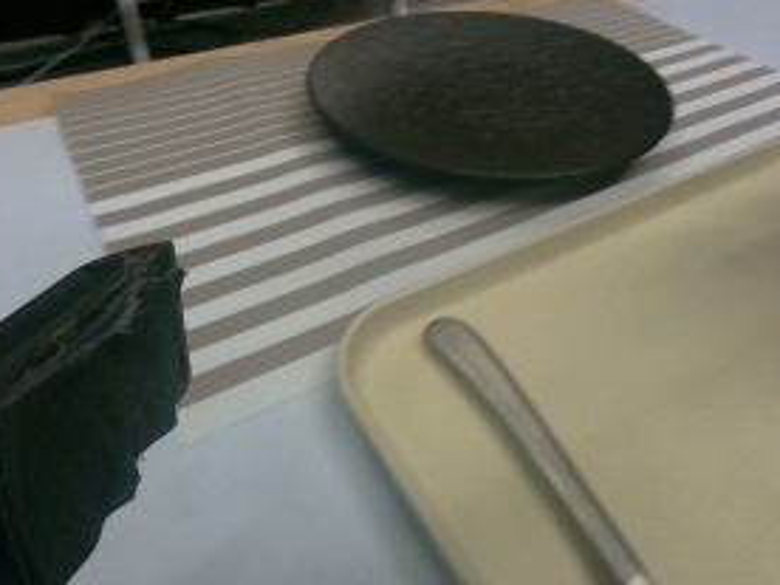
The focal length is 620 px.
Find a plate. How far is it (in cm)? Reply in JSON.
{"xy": [487, 89], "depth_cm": 37.9}
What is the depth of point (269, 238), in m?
0.27
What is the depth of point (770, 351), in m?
0.23
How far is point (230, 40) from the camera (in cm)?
197.0
